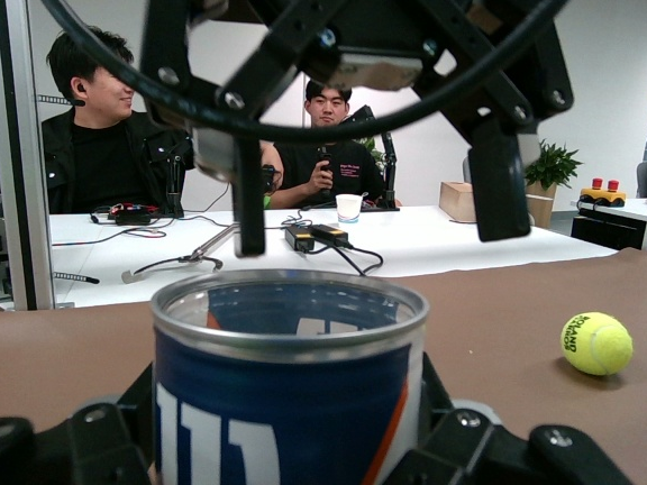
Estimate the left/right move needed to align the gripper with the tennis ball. For the tennis ball: 0.299 m right.
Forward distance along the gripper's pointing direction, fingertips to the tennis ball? Estimated 0.284 m.
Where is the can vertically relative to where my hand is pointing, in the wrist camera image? The can is 0.038 m up.
